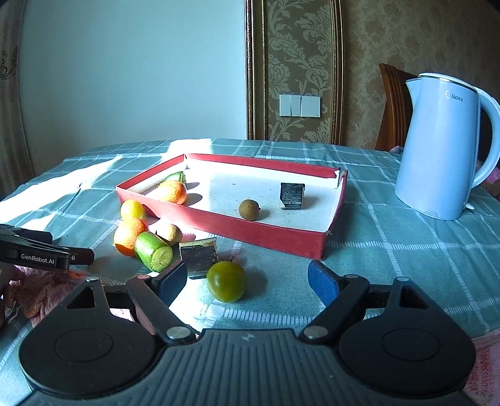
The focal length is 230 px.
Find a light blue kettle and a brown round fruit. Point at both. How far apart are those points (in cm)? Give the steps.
Light blue kettle: at (438, 175), depth ≈ 27.4 cm
Brown round fruit: at (249, 209), depth ≈ 28.7 cm
Gap in the image plane ≈ 30.1 cm
Depth gap = 28.7 − 27.4 = 1.3 cm
Total distance = √(gap in the image plane² + depth gap²) = √(30.1² + 1.3²) = 30.1 cm
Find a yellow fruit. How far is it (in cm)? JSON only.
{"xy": [132, 207], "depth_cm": 28.1}
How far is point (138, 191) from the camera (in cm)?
37.1
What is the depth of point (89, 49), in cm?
70.9
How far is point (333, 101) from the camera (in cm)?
86.6
